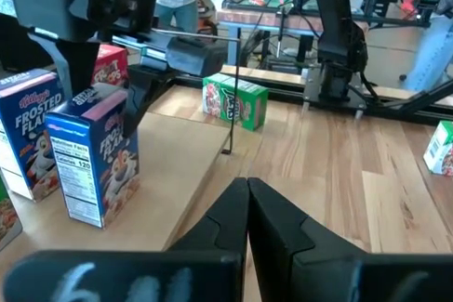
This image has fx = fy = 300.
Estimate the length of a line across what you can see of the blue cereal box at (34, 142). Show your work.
Actual size ≈ 12.6 cm
Edge pixels: (9, 77), (54, 190)
Apparent size = √((54 − 9)² + (190 − 77)²) = 122 px
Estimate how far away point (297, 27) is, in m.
1.562
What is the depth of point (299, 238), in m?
0.063
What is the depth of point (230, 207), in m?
0.079
